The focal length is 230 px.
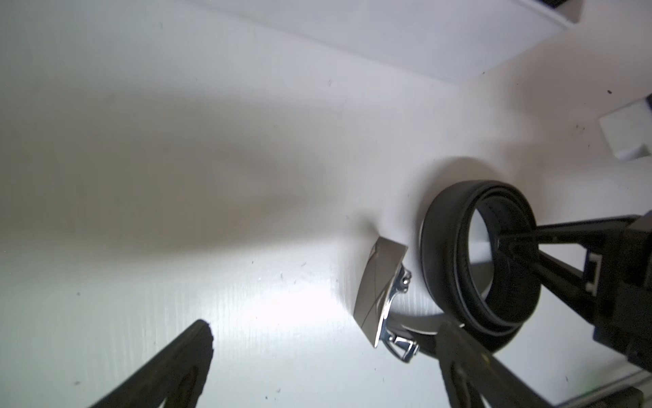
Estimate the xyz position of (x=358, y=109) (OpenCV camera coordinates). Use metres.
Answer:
(0.026, -0.068, 0.178)

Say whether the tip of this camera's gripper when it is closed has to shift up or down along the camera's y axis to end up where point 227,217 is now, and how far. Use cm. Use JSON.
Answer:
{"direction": "up", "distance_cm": 4.1}

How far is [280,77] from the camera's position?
6.33 inches

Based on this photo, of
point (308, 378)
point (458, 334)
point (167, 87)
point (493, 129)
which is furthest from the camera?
point (493, 129)

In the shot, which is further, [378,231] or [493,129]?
[493,129]

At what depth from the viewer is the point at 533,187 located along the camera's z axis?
238 millimetres

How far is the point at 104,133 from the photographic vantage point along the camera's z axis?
0.444 ft

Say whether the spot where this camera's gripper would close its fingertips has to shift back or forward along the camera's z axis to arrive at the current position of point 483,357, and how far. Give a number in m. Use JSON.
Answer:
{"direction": "back", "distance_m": 0.024}

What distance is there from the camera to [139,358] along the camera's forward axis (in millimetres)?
146

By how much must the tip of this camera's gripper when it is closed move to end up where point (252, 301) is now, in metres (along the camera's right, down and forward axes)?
(-0.053, 0.016, 0.069)

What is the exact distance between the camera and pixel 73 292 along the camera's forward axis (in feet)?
0.444

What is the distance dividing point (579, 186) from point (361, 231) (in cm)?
27.4

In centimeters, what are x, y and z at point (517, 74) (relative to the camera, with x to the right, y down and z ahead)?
(18.9, -11.8, 22.3)

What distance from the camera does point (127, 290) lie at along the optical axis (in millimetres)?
143

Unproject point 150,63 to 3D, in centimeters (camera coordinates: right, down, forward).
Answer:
(-10.7, -8.0, 14.0)

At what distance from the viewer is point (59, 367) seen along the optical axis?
13.5 cm

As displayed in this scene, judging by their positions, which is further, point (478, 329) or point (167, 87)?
point (478, 329)

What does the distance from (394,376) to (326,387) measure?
2.50 inches

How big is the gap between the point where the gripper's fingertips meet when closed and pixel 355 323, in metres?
0.106

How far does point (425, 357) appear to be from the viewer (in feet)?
0.695

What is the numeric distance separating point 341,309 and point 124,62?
0.214 m

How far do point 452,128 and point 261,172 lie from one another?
170 millimetres

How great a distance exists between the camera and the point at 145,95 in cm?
14.0

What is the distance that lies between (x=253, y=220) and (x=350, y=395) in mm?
160

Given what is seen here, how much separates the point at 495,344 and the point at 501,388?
17.4 centimetres

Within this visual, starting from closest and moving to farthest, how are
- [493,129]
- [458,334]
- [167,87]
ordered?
1. [458,334]
2. [167,87]
3. [493,129]

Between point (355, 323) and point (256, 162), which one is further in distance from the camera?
point (355, 323)
